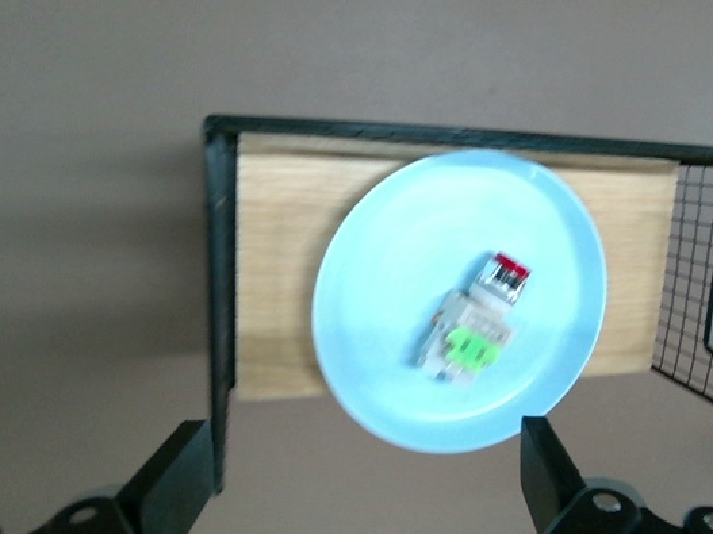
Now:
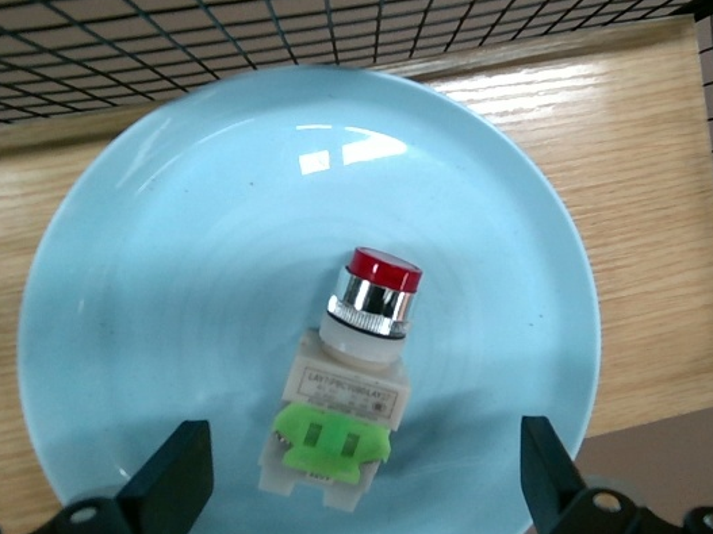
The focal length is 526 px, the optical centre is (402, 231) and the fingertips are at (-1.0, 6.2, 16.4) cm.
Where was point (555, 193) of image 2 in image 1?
[599, 242]
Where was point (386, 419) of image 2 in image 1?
[500, 344]
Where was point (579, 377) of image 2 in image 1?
[583, 342]
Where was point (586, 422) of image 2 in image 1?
[583, 366]
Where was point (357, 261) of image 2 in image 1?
[502, 259]
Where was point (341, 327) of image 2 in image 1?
[489, 293]
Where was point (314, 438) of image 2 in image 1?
[465, 347]
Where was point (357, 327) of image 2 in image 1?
[495, 294]
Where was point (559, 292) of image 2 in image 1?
[583, 295]
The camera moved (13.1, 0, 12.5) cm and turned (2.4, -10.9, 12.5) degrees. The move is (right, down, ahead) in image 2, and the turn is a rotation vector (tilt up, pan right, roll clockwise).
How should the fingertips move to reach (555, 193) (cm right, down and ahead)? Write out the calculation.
Match in image 1: (599, 242)
Lens distortion: small
Corrected for the turn = (599, 242) rotated by (-2.4, 10.9, -12.5) degrees = (723, 207)
Shift in x = 723 - 555 = 168 px
Pixels from centre = 723 - 402 = 321 px
Depth = (focal length * move right - pixels from centre * move ahead) / shift = (526 * 13.1 - 321 * 12.5) / 168 = (6890.6 - 4012.5) / 168 = 2878.1 / 168 = 17.1 cm
Right of the camera = (x - centre x) * depth / focal length = (555 - 402) * 17.1 / 526 = 5.0 cm
Down from the camera = (y - centre y) * depth / focal length = (193 - 231) * 17.1 / 526 = -1.2 cm
Offset = (right, down, depth) - fingertips = (5.0, -1.2, 17.1) - (-1.0, 6.2, 16.4) = (6.0, -7.4, 0.7) cm
Is that point where the fingertips would close? no
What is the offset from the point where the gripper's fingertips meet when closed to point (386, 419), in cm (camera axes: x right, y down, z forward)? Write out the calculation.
Match in image 1: (500, 344)
Lens distortion: small
Corrected for the turn = (500, 344) rotated by (-2.4, 10.9, -12.5) degrees = (636, 338)
Shift in x = 636 - 386 = 250 px
Pixels from centre = 636 - 402 = 234 px
Depth = (focal length * move right - pixels from centre * move ahead) / shift = (526 * 13.1 - 234 * 12.5) / 250 = (6890.6 - 2925) / 250 = 3965.6 / 250 = 15.9 cm
Right of the camera = (x - centre x) * depth / focal length = (386 - 402) * 15.9 / 526 = -0.5 cm
Down from the camera = (y - centre y) * depth / focal length = (419 - 231) * 15.9 / 526 = 5.7 cm
Offset = (right, down, depth) - fingertips = (-0.5, 5.7, 15.9) - (-1.0, 6.2, 16.4) = (0.5, -0.5, -0.5) cm
Is that point where the fingertips would close? yes
